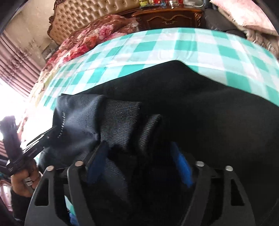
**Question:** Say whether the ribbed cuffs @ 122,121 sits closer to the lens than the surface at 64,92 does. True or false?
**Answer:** true

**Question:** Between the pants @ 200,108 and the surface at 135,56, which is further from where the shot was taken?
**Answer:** the surface at 135,56

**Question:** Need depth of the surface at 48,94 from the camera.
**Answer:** about 422 mm

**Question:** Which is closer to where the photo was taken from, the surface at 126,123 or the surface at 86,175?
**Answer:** the surface at 86,175

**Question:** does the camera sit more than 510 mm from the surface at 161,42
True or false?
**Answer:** false

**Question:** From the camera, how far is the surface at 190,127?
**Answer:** about 117 mm

